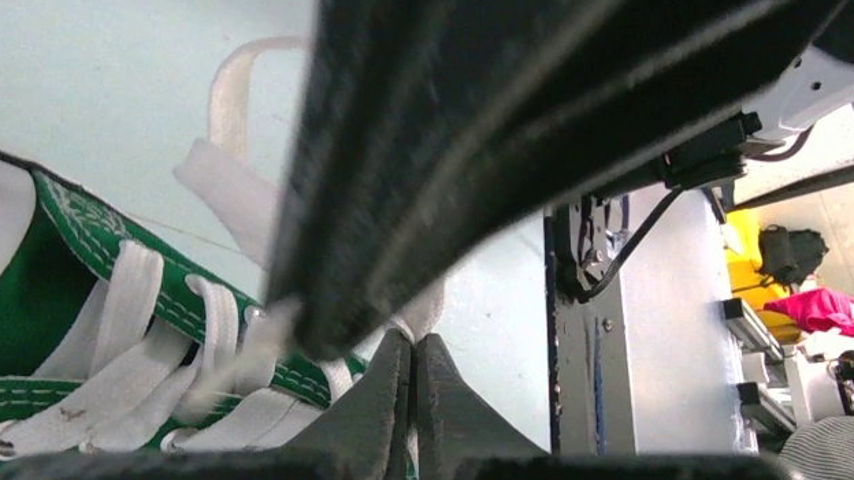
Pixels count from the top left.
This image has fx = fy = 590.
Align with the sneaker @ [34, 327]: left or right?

I'm going with left.

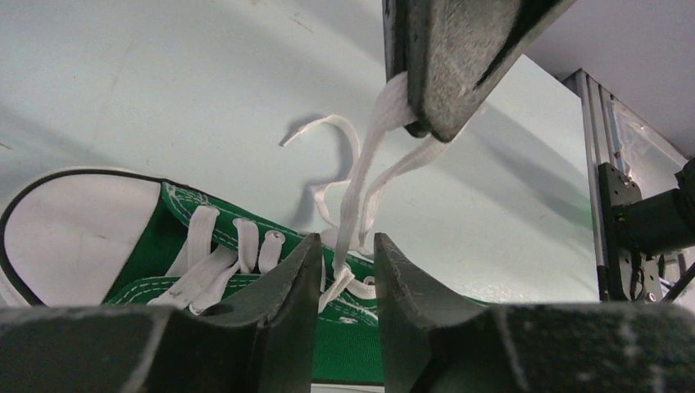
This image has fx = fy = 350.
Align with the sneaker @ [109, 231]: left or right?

I'm going with left.

